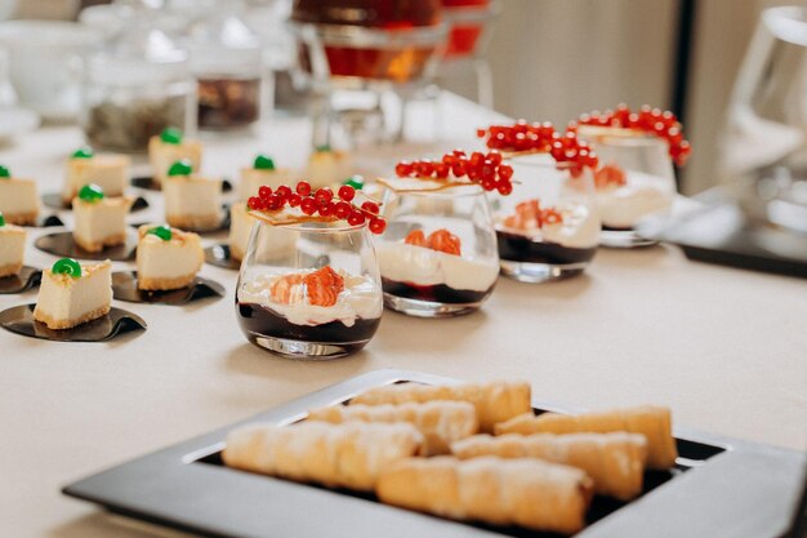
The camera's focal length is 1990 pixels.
Question: Is the glass cup of dessert seen at 310,272 small enough across to fit a 10 centimetres opening?
Answer: yes

Question: What is the real-world size of the black plate under cheesecake seen at 163,296 at its longest? Round it. Don't use digits.
Answer: seven centimetres

Question: Please work out how wide the cream-filled wafer roll seen at 322,450 is. Round it. Don't use digits.
Answer: three centimetres

Question: Could you tell me the width of the mini cheesecake slice seen at 74,293? Round it. Don't use digits.
Answer: four centimetres

Question: Determine the physical width of the pastry roll seen at 491,492. Round it. Don't use digits.
Answer: three centimetres

Question: Check the length of the pastry roll seen at 491,492. Round it. Don't use digits.
Answer: nine centimetres

